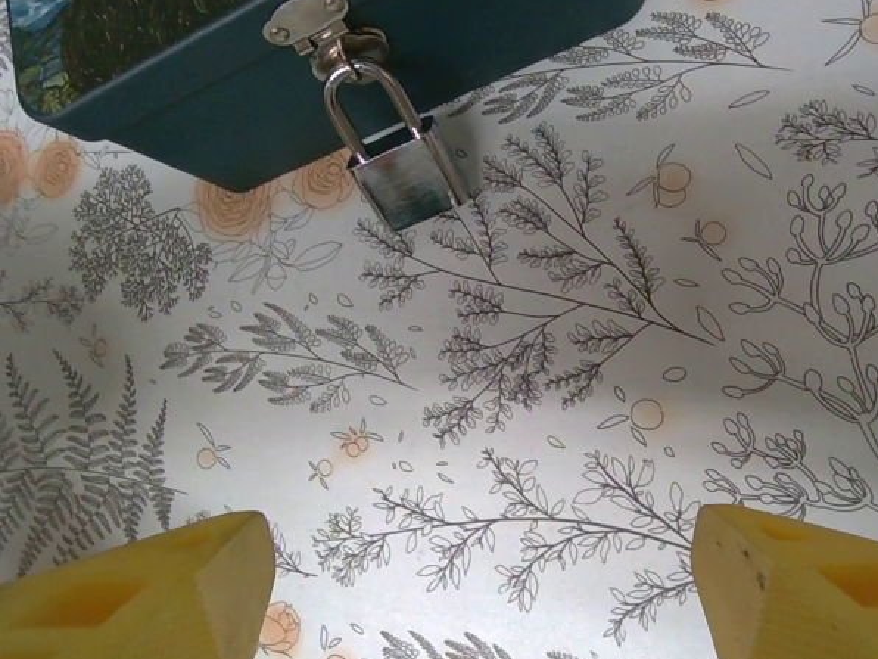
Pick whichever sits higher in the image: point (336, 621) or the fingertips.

The fingertips.

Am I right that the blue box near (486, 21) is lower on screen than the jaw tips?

No.

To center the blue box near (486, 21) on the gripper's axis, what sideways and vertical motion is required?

Right 3 millimeters; up 78 millimeters.

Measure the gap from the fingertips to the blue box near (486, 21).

About 136 millimeters.

